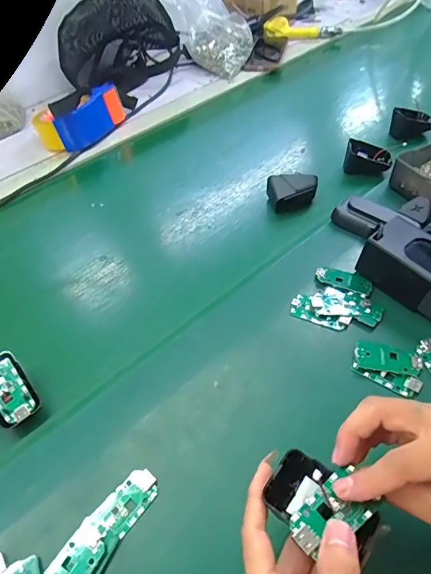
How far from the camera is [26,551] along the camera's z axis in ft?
1.056

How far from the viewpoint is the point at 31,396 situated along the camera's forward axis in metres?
0.397

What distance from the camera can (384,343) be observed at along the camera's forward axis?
0.422 meters

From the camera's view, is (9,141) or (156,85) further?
(156,85)

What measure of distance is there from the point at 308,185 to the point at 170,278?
0.227 metres

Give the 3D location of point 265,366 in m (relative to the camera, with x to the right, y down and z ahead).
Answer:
(0.051, 0.080, 0.412)

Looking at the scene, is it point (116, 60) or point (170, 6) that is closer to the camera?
point (170, 6)

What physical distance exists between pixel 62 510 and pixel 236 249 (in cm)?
34.7

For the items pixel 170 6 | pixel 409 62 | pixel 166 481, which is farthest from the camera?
pixel 409 62

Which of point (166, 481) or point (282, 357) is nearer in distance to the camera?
point (166, 481)

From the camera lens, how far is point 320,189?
61.4cm

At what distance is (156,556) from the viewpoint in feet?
1.030

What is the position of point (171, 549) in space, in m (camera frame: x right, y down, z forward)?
(-0.034, 0.204, 0.318)

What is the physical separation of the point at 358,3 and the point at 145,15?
683mm

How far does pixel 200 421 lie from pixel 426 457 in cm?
19.9

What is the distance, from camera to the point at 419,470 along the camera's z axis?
24.1 cm

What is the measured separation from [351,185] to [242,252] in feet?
0.696

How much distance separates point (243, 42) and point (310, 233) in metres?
0.567

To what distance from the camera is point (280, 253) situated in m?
0.532

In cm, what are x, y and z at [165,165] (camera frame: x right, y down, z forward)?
(-9.3, -22.4, 75.2)

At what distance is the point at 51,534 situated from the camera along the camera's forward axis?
33.1 centimetres

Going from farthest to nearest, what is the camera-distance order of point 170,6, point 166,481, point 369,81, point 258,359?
point 369,81
point 170,6
point 258,359
point 166,481

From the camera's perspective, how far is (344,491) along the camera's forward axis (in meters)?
0.257
